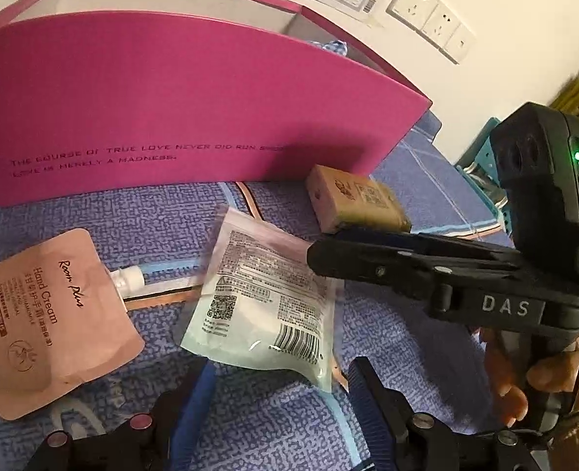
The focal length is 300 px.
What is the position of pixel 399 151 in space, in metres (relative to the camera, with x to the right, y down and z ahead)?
(0.154, -0.122, 0.396)

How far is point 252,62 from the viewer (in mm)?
128

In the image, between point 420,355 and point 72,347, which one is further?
point 420,355

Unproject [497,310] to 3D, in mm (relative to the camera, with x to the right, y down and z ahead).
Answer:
(87, 27, 101)

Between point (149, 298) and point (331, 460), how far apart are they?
0.358 feet

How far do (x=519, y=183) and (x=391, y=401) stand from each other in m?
0.12

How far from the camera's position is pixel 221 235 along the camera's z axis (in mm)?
157

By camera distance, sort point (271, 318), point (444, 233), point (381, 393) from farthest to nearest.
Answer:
point (444, 233) > point (271, 318) > point (381, 393)

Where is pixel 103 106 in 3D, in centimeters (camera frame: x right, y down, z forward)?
(-8.2, -6.2, 10.9)

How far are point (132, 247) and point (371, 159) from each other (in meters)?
0.19

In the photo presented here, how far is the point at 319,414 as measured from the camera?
4.63 inches

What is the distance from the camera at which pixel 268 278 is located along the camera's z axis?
0.479ft

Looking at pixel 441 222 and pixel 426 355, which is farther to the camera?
pixel 441 222

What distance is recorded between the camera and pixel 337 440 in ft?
0.37

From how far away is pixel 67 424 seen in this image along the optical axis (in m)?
0.07

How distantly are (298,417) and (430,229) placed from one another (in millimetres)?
234

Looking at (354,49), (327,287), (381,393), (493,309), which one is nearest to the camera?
(381,393)

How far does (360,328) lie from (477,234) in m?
0.29

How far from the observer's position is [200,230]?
15.9 centimetres

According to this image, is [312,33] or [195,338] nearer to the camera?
[195,338]

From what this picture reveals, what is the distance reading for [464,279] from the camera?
0.11 metres

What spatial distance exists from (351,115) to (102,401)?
206mm

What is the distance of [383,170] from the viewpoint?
12.70 inches
